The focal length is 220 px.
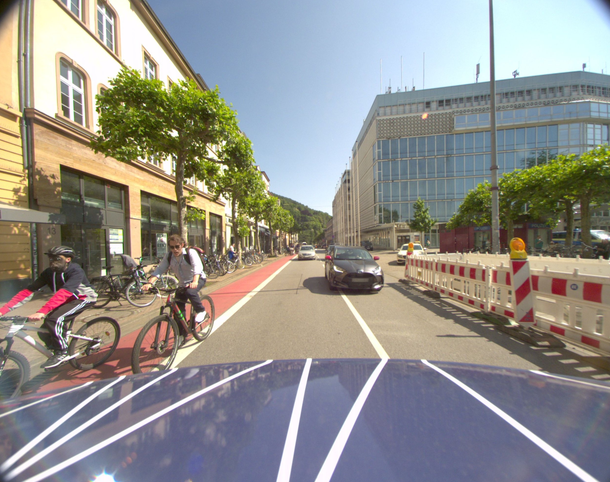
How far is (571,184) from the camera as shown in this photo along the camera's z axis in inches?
368

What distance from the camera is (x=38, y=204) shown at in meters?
7.68

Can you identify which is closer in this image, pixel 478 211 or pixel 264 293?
pixel 264 293

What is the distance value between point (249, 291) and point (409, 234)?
3394 centimetres

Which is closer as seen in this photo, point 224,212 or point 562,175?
point 562,175

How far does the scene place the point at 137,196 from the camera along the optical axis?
39.4 feet

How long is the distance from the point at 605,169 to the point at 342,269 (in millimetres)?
11986

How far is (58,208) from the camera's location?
27.2 ft

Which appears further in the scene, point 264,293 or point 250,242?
point 250,242

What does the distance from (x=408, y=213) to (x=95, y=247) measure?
147 ft

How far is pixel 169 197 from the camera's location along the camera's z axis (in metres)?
14.7

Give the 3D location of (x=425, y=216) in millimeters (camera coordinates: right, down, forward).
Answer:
(15397, -3087, 28313)

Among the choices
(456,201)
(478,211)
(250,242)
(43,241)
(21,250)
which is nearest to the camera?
(21,250)

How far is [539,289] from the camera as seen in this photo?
12.0 feet

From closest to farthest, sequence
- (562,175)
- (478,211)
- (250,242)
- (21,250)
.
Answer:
1. (21,250)
2. (562,175)
3. (478,211)
4. (250,242)

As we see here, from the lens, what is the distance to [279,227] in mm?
34076

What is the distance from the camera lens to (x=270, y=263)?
20.4 meters

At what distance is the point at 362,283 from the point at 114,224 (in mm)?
11759

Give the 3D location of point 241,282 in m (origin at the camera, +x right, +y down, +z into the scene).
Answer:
(-2.97, 1.99, 10.59)

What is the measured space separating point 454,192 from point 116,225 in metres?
49.3

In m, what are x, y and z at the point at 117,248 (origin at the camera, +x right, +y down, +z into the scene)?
(-9.04, 0.39, 11.00)

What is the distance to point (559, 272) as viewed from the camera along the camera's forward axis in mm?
5248

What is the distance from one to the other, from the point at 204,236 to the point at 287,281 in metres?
12.6
